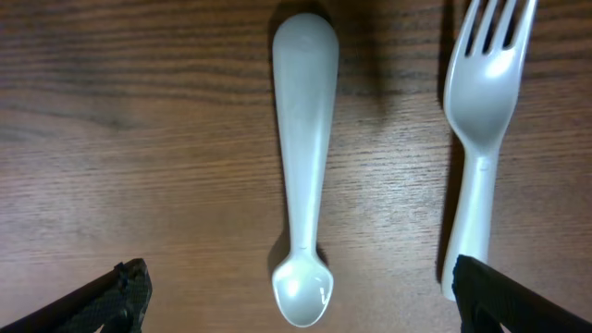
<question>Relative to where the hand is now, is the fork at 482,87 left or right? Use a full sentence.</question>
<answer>The side of the gripper that the fork at 482,87 is on is the right.</answer>
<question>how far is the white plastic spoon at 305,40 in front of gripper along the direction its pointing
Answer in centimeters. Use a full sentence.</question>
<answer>In the gripper's forward direction, the gap from the tips to the white plastic spoon at 305,40 measures 3.3 cm.</answer>
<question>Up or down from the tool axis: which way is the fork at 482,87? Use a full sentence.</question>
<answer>For pointing at the fork at 482,87, the required vertical shift in the gripper frame is up.</answer>
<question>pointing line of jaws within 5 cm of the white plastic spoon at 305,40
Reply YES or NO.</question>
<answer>NO</answer>
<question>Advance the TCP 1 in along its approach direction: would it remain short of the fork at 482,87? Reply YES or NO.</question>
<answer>YES</answer>
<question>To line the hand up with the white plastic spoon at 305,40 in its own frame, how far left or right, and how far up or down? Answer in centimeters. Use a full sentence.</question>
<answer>The alignment correction needed for the white plastic spoon at 305,40 in the tool frame is 0.4 cm to the right and 6.8 cm up.</answer>
